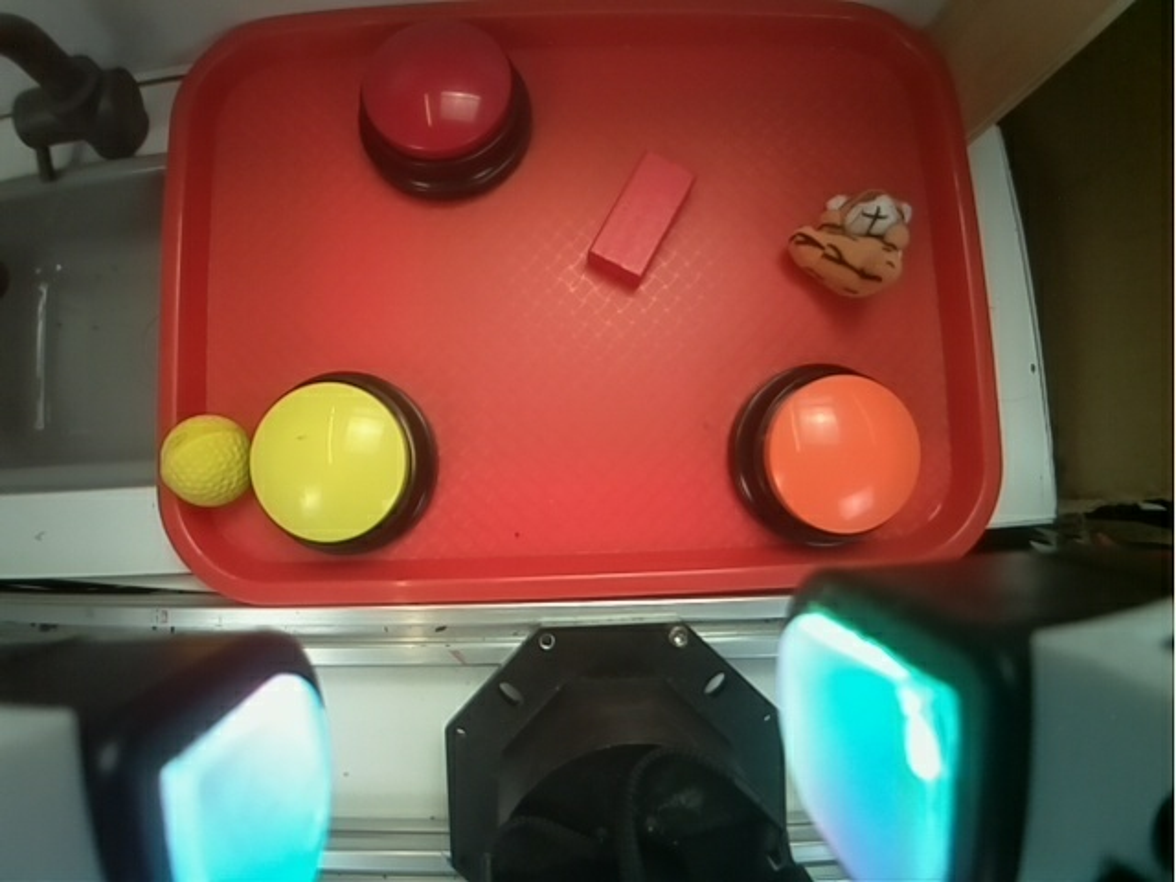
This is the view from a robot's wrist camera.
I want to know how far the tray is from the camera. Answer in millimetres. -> Roughly 286mm.
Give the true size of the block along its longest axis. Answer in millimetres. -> Roughly 62mm.
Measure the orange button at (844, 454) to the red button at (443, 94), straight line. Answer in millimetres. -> Roughly 239mm.
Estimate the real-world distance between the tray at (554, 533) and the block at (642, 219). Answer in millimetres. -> Roughly 153mm.
